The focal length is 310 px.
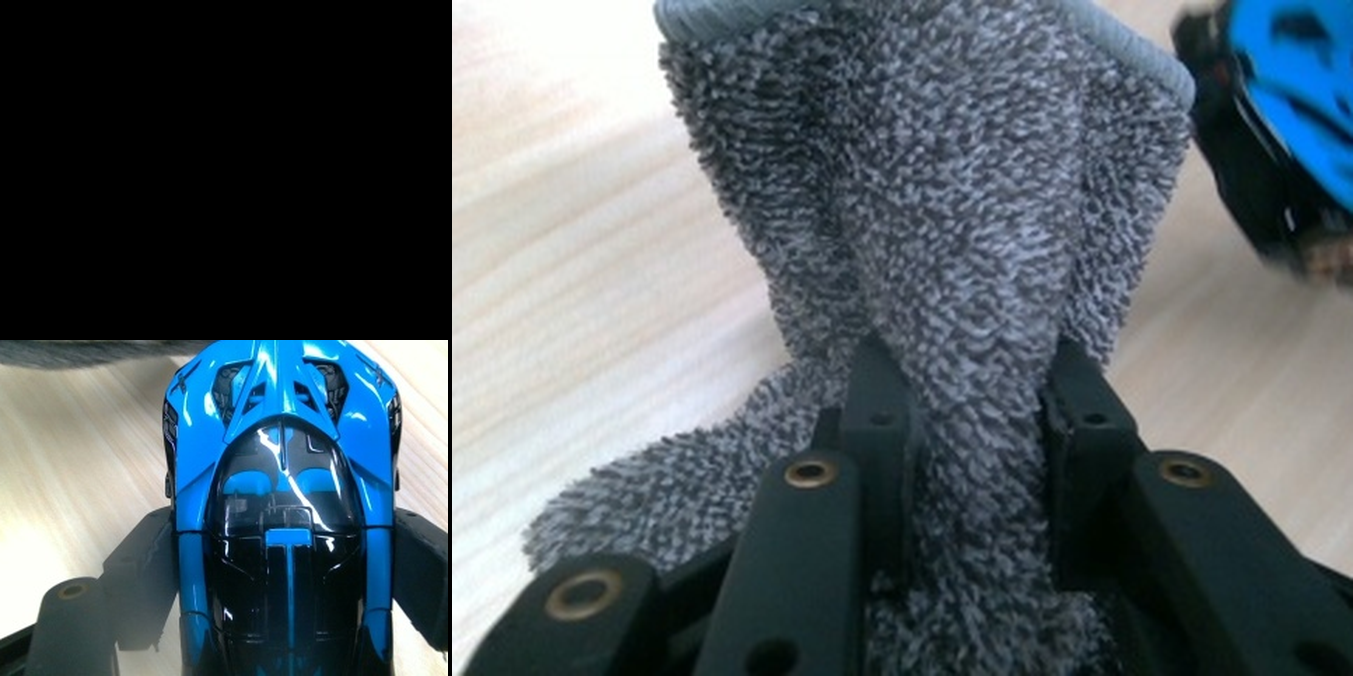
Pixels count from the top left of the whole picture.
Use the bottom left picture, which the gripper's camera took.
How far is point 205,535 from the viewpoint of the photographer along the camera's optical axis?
0.075 metres

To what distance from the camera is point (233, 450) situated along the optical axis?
0.075m

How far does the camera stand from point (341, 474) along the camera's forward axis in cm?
7.1

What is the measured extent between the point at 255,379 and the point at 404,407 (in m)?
0.156

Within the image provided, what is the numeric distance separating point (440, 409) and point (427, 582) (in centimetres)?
16.8

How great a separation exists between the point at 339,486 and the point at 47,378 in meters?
0.234

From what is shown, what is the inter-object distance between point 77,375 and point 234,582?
217 millimetres

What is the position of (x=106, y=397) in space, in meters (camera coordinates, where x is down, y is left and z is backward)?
(-0.075, 0.079, -0.215)

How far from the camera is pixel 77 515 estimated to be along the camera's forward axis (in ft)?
0.636

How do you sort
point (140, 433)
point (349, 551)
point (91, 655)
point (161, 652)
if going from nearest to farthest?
1. point (91, 655)
2. point (349, 551)
3. point (161, 652)
4. point (140, 433)

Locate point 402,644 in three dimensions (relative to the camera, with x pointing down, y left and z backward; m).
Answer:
(0.072, -0.093, -0.151)

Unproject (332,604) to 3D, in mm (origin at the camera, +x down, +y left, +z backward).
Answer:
(22, -25, -67)

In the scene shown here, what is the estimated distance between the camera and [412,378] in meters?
0.189

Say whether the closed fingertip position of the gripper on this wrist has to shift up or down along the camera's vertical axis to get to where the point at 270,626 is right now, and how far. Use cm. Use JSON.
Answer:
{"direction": "down", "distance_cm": 2.0}

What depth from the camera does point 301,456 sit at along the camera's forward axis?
0.237 feet

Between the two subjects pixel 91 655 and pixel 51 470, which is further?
pixel 51 470

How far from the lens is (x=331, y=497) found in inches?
2.75

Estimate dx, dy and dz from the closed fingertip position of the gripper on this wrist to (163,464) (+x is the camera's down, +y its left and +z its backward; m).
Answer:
(-0.034, 0.057, -0.085)

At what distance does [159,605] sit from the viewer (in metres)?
0.073

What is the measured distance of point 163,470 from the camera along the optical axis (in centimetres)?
19.5

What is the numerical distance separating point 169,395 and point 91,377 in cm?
17.6

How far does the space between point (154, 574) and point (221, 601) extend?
0.054 feet

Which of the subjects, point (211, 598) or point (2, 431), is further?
point (2, 431)

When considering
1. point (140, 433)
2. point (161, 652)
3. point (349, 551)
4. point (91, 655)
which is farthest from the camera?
point (140, 433)

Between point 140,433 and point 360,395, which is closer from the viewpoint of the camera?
point 360,395

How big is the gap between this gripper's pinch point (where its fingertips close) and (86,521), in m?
0.130

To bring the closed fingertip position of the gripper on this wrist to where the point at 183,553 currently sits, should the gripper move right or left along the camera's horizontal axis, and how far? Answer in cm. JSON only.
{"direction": "left", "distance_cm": 2.9}
